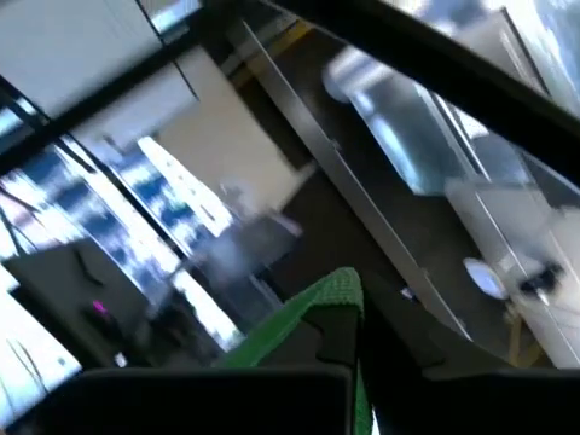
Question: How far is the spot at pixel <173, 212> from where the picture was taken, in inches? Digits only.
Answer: 137.0

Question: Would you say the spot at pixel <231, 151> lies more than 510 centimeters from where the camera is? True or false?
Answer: False

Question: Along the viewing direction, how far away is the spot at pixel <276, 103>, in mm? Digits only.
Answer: 3683

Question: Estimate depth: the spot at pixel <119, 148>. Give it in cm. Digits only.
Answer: 325.4

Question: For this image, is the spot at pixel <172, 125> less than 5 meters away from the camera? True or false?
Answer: True

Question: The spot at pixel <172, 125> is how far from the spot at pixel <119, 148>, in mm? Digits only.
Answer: 505

